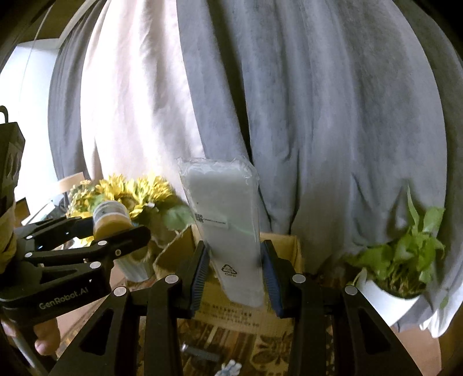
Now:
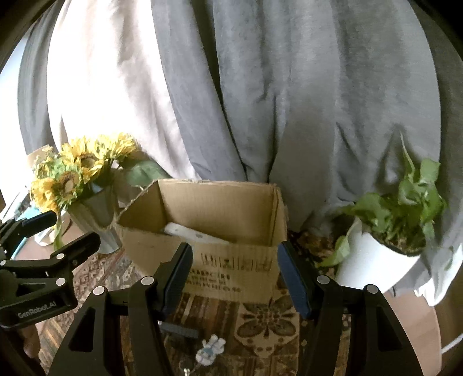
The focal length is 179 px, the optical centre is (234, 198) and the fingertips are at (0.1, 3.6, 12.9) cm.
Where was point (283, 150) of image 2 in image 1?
[304, 201]
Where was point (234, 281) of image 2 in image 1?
[255, 318]
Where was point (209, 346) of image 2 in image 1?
[226, 369]
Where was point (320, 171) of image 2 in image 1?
[337, 219]
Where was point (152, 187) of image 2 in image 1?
[186, 232]
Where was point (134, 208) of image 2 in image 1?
[170, 251]
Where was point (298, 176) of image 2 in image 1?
[317, 224]
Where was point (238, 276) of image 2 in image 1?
[258, 314]
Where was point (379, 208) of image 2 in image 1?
[380, 262]
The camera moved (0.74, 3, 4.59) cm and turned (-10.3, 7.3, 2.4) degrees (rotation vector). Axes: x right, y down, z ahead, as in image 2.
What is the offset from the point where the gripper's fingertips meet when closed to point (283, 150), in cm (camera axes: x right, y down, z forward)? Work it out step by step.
Match in image 1: (304, 201)
Lens distortion: too large to triangulate
Depth by eye ≈ 25.6 cm
Right of the camera ≈ 7.4 cm
Down from the camera ≈ -7.3 cm
From the fingertips = (right, down, depth) − fingertips = (7.4, -7.3, 25.6) − (0.1, 3.6, 12.9) = (7.3, -10.9, 12.7) cm
If I closed now, would that point be between the fingertips? no
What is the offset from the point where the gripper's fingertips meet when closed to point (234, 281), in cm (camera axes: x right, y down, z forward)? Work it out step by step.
Match in image 1: (255, 318)
Lens distortion: too large to triangulate
Depth by eye ≈ 21.5 cm
Right of the camera ≈ 0.1 cm
Down from the camera ≈ 10.8 cm
From the fingertips = (right, down, depth) − fingertips = (0.1, 10.8, 21.5) − (0.1, 3.6, 12.9) = (0.0, 7.2, 8.6) cm
If I closed now, would that point be between the fingertips? no
